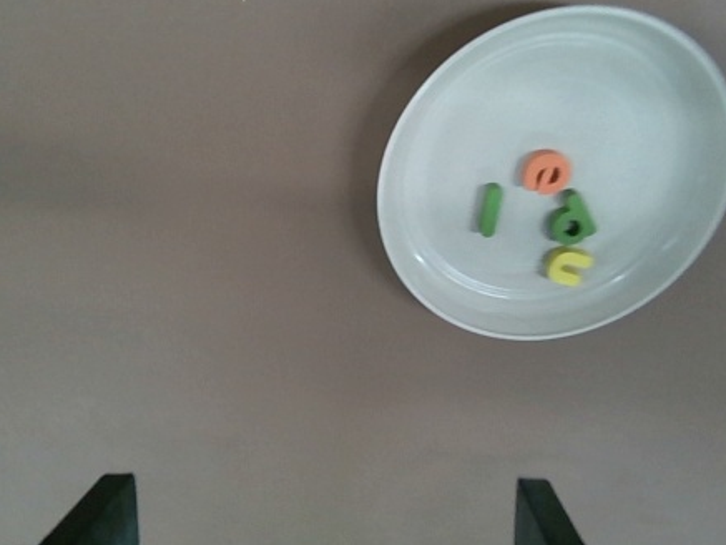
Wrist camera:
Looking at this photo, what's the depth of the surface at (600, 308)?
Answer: The surface at (600, 308) sits about 401 mm away.
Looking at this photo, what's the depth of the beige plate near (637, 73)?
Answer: The beige plate near (637, 73) sits about 334 mm away.
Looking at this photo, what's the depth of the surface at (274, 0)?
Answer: The surface at (274, 0) sits about 315 mm away.
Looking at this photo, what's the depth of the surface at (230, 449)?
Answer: The surface at (230, 449) sits about 472 mm away.
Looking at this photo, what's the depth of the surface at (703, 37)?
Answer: The surface at (703, 37) sits about 333 mm away.
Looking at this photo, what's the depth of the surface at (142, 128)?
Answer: The surface at (142, 128) sits about 346 mm away.
